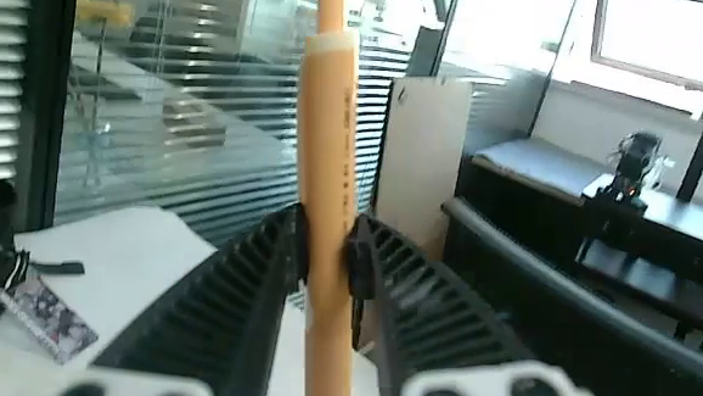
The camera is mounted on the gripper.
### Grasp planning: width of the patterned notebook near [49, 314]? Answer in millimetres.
47

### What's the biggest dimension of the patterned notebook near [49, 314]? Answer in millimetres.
102

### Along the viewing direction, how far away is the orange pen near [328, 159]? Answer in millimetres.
120

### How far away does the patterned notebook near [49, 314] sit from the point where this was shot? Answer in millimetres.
589

